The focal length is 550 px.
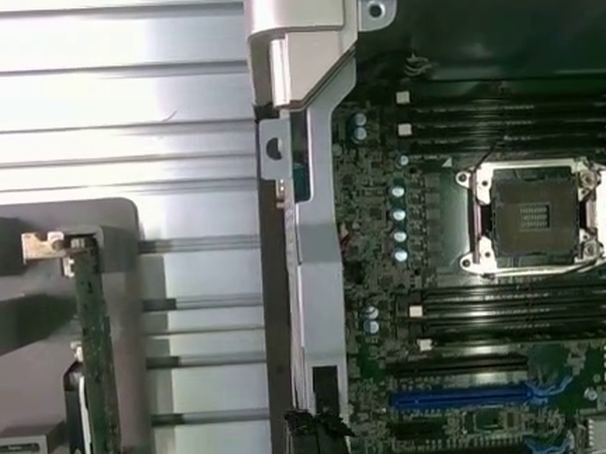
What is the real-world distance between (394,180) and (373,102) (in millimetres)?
51

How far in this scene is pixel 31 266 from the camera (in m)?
0.361

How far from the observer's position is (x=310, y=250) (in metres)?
0.213

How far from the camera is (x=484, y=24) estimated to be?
262mm

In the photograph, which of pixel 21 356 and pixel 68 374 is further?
pixel 21 356

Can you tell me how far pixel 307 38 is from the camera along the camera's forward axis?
8.45 inches

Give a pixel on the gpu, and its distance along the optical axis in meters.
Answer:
(94, 353), 0.299 meters

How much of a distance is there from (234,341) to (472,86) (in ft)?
0.755

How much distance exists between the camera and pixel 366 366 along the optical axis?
358 mm

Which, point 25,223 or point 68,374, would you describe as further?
point 25,223

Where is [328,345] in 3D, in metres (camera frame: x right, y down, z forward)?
(0.010, 0.045, 0.208)

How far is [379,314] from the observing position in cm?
35.9

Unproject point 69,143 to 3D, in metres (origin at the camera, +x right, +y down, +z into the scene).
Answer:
(-0.157, -0.056, 0.370)

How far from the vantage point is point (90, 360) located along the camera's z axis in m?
0.293

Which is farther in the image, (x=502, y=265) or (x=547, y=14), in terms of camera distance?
(x=502, y=265)

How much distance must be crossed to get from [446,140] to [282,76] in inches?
6.94

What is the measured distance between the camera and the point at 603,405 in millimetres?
366

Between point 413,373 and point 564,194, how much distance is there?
0.506 ft
